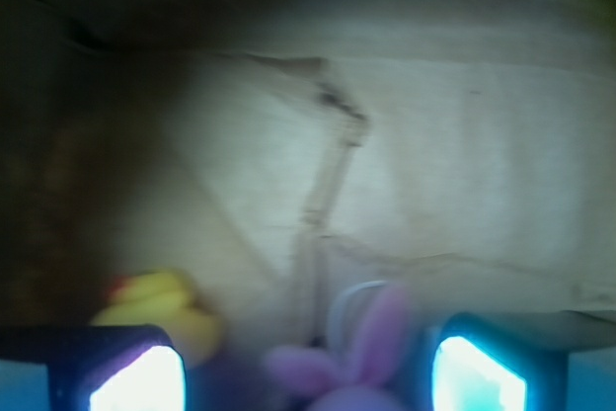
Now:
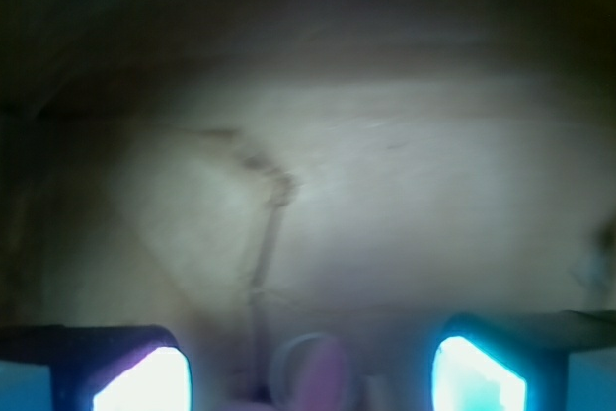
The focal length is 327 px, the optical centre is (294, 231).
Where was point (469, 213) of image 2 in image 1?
[545, 165]
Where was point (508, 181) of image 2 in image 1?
[583, 135]
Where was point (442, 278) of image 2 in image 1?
[516, 229]
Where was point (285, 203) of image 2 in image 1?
[358, 143]
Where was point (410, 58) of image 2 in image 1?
[493, 7]
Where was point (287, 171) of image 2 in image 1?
[363, 110]
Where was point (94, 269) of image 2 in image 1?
[143, 206]
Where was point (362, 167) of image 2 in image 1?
[440, 111]
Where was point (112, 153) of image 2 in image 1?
[171, 86]
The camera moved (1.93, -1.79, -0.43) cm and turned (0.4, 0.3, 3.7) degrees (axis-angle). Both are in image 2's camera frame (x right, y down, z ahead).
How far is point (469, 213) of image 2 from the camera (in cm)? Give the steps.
Match in image 1: (545, 165)
Lens distortion: too large to triangulate
Estimated depth: about 9.3 cm
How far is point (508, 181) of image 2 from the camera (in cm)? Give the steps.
Match in image 1: (583, 135)
Lens distortion: too large to triangulate
Estimated depth: about 9.1 cm
